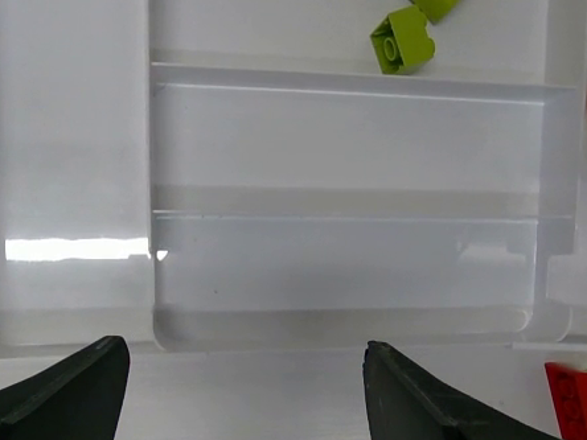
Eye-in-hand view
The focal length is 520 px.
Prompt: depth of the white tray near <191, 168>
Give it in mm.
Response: 319 millimeters.

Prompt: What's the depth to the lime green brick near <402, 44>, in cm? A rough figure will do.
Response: About 30 centimeters.

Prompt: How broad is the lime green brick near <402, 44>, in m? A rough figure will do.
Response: It measures about 0.03 meters.

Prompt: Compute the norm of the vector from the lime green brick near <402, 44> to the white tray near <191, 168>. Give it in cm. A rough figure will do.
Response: I'd say 14 centimeters.

